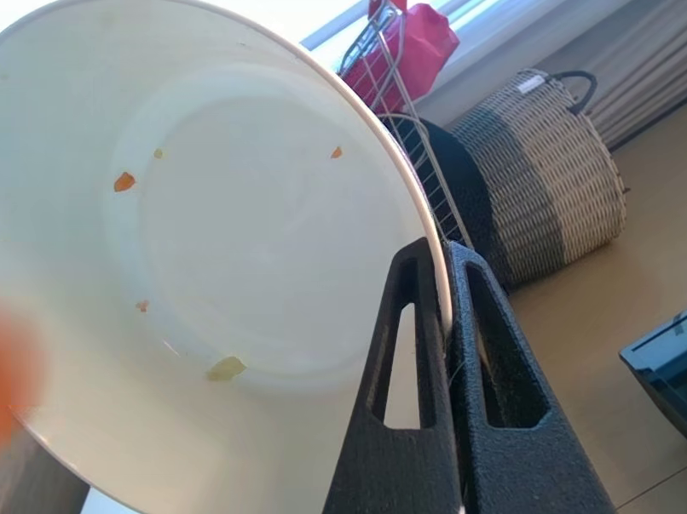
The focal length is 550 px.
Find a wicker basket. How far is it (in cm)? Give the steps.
Location: (527, 134)
Edges: (515, 76), (566, 264)
Size in pixels = sqrt((566 - 515)^2 + (264 - 76)^2) = 195 px
Physical size ≈ 38.9 cm
Depth = focal length * physical size / size in pixels = 550 * 38.9 / 195 = 109.7 cm
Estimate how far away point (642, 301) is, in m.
0.983
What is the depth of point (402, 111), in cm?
93.3
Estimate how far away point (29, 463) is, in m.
0.666
